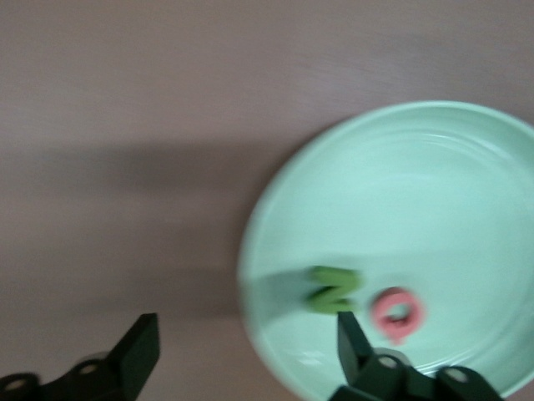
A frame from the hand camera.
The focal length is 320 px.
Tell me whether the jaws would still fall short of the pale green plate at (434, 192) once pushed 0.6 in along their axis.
Yes
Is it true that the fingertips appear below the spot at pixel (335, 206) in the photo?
Yes
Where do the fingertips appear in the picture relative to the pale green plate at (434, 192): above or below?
Below
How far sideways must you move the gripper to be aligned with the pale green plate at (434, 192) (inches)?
4.3 right
